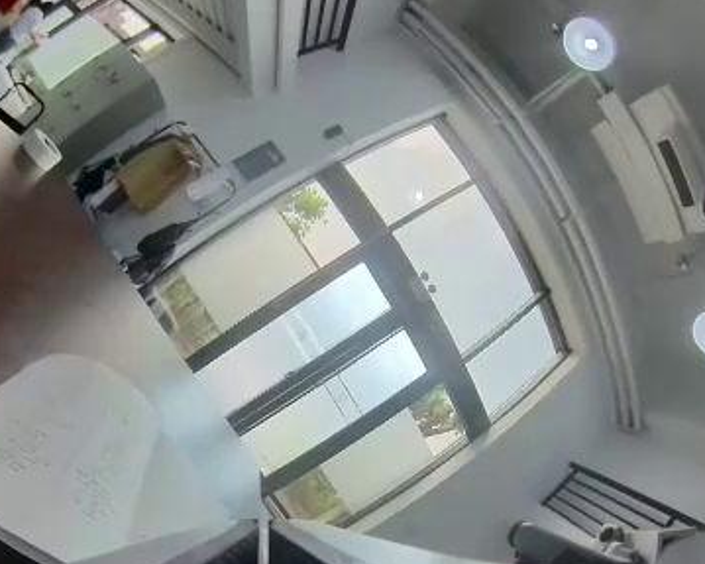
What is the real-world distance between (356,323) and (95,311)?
2825 mm

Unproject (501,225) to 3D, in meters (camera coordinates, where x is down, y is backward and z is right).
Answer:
(-0.779, -3.981, 1.913)

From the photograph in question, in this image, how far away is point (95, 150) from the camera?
2390 mm

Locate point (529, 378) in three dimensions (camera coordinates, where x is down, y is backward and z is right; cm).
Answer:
(110.1, -372.5, 237.1)

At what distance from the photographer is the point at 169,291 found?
8.907 feet

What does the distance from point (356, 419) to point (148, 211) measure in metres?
2.986

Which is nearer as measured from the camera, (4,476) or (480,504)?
(4,476)

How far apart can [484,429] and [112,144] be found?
17.338 ft

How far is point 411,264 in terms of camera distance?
3449 millimetres

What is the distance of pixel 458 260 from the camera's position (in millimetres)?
3670

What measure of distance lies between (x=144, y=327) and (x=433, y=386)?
320.8cm

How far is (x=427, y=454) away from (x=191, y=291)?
10.579 ft

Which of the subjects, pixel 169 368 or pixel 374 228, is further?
pixel 374 228

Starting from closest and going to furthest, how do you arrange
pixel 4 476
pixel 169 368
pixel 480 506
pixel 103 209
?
pixel 4 476
pixel 169 368
pixel 103 209
pixel 480 506

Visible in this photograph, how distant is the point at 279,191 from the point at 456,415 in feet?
10.371

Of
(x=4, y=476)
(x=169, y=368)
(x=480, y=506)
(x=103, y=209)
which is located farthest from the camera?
(x=480, y=506)

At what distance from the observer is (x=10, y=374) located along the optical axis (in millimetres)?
153

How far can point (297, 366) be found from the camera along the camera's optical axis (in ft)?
9.458

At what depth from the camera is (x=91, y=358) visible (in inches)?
11.97

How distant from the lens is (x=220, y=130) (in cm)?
285.9

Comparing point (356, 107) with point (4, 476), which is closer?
point (4, 476)

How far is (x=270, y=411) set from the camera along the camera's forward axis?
8.830 feet

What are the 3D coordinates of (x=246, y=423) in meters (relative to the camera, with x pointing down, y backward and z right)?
(1.396, -2.587, -1.020)
